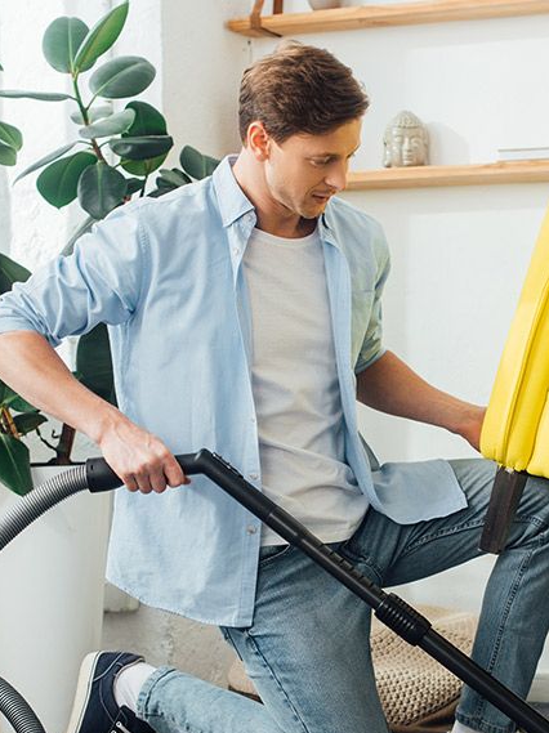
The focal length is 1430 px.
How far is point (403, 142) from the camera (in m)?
2.838
